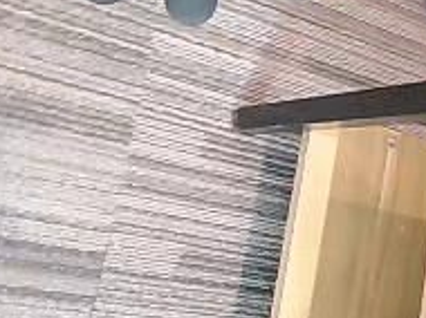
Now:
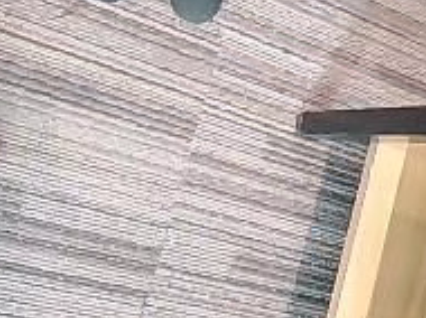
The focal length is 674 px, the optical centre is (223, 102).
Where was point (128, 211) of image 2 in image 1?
[70, 218]
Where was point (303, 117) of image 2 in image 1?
[238, 113]
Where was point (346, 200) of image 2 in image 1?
[284, 191]
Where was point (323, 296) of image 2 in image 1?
[269, 286]
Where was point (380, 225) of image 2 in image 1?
[317, 212]
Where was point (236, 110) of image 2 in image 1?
[171, 111]
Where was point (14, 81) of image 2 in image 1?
out of view
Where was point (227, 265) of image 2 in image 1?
[173, 263]
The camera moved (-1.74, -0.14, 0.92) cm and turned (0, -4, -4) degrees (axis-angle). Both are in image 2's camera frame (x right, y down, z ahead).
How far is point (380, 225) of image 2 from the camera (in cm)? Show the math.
In image 1: (317, 212)
Lens distortion: small
Without the rotation = (317, 212) rotated by (0, 4, 4) degrees = (357, 221)
Disparity in x = 357 - 380 = -23 px
Pixels from centre = 357 - 223 = 134 px
Depth = (focal length · move right - pixels from centre · move ahead) / disparity = (674 · (-1.74) - 134 · 0.92) / (-23) = (-1172.76 - 123.28) / (-23) = -1296.04 / (-23) = 56.3 cm
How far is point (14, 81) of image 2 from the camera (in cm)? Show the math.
In image 1: out of view, so can't triangulate
Depth by eye ≈ 53.4 cm
